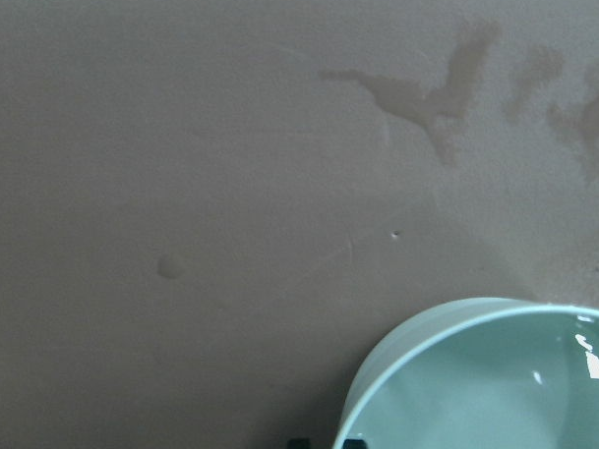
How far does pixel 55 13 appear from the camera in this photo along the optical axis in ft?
0.500

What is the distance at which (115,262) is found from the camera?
0.164 meters

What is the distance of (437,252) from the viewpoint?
0.540 feet

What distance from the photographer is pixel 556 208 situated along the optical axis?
0.163 meters

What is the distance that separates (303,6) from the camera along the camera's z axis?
6.04 inches

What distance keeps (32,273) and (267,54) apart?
114mm

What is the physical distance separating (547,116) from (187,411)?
0.168 meters

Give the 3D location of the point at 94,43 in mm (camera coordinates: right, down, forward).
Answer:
(-69, -61, 154)

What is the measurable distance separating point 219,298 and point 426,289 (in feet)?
0.246

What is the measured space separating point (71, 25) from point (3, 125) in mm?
42

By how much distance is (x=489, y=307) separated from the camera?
165 millimetres

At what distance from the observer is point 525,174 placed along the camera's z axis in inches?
6.36

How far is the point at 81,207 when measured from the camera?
0.528ft

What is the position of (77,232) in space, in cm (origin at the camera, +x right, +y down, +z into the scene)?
(-7.9, 0.3, 16.2)

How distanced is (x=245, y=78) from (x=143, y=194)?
54 mm

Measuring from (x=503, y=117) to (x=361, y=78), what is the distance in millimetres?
51

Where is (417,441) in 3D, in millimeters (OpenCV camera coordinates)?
(43, 80, 169)

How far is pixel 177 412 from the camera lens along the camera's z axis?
17.1 centimetres
